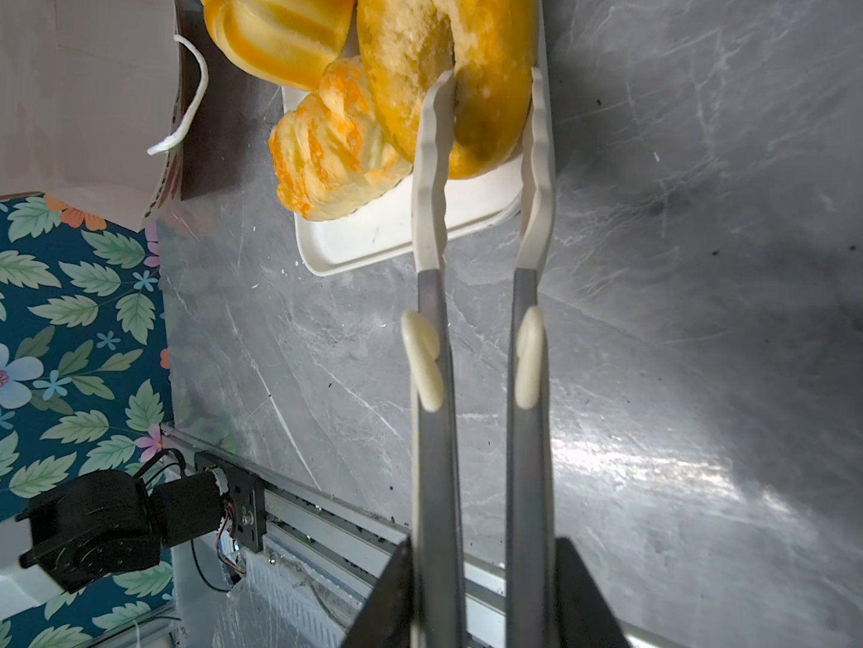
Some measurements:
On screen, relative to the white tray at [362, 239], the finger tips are lower.
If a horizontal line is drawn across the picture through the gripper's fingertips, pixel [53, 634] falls below it.
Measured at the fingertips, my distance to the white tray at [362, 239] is 0.223m.
